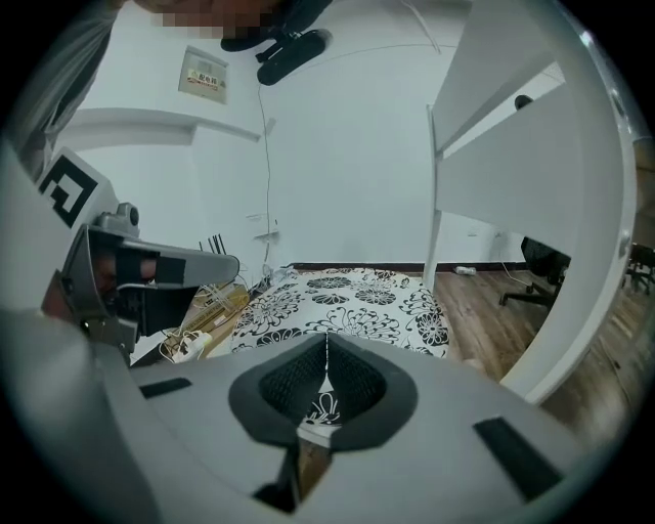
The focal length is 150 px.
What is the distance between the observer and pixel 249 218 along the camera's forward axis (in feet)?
3.836

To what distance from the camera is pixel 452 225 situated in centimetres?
100.0

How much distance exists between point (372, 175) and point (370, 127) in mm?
383

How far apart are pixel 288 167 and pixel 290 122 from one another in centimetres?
42.7

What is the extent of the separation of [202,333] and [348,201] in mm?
1321

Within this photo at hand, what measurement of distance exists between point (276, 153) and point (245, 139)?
31.6 cm

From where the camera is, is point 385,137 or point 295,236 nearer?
point 385,137

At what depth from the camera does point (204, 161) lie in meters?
0.770

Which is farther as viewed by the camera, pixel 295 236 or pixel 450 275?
pixel 295 236

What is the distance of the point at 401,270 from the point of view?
126.2 centimetres

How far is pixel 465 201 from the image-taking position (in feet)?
0.507

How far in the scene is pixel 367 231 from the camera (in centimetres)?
126.6

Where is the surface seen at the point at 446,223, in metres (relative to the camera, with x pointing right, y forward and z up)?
(0.923, 1.013, 0.286)

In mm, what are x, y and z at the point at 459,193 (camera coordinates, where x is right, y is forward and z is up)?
(185, 169, 94)

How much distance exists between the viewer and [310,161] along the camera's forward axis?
118.9 centimetres

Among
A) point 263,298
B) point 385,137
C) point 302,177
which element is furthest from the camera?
point 302,177

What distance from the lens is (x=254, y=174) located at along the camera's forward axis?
46.21 inches
